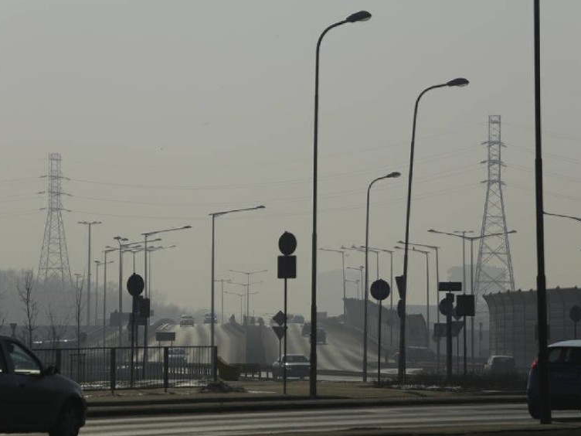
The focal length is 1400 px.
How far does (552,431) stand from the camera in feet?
67.7

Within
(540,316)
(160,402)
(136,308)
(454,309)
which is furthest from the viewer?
(454,309)

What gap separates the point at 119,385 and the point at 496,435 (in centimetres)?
2067

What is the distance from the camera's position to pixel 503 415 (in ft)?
93.6

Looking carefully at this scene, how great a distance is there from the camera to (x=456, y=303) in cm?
4591

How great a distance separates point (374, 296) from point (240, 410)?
19975 millimetres

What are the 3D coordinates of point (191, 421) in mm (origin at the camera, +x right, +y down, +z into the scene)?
(-1826, 3745, 25857)

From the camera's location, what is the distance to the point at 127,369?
39.8 m

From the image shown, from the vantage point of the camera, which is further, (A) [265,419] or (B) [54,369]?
(A) [265,419]

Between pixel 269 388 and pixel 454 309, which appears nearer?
pixel 269 388

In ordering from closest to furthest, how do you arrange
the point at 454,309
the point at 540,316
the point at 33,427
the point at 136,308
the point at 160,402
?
the point at 33,427, the point at 540,316, the point at 160,402, the point at 136,308, the point at 454,309

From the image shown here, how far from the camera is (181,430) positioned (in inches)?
904

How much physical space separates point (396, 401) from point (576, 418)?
711cm

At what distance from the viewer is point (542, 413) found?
76.5 ft

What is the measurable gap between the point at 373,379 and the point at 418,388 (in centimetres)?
3416

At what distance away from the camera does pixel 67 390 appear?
2063 centimetres

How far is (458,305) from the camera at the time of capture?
149 ft

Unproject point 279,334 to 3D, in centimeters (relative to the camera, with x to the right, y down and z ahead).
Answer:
(-46, 474, 5723)

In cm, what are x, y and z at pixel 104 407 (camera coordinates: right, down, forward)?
(-393, 401, 2975)

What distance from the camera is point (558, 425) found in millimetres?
22227

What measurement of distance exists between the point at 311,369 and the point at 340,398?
1172mm

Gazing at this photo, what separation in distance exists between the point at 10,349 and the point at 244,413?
1010 cm

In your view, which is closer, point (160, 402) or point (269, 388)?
point (160, 402)
